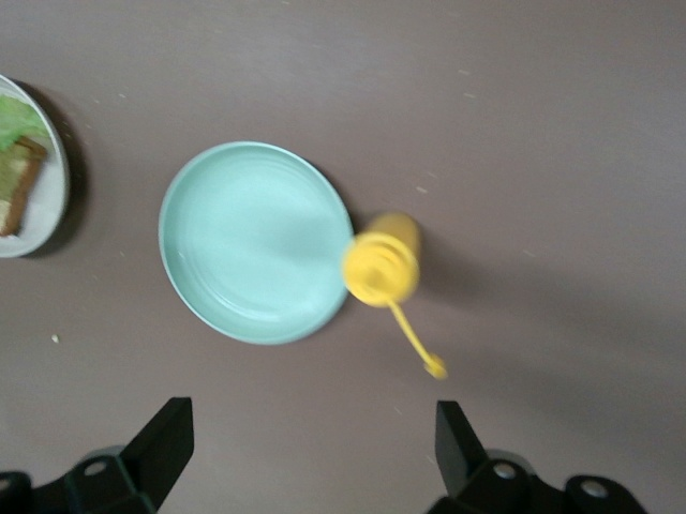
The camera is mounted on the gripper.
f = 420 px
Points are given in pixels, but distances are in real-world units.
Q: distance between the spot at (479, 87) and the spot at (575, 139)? 9.2 centimeters
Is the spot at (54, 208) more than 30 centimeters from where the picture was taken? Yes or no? yes
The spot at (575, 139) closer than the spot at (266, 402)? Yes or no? yes
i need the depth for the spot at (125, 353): 49.2 centimeters
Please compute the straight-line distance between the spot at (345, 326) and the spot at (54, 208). 34.2 centimeters
